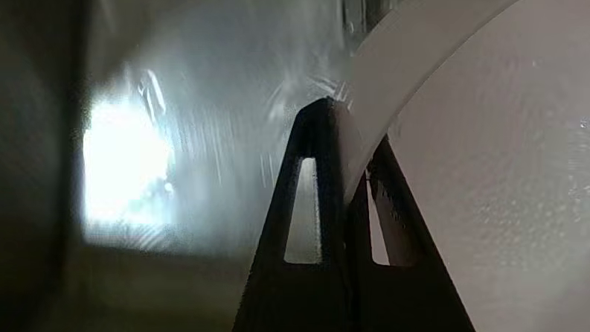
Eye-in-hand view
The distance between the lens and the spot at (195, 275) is 41 cm.
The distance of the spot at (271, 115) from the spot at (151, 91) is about 10 cm.
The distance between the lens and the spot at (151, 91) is 37 cm.
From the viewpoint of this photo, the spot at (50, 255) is 35 cm away.
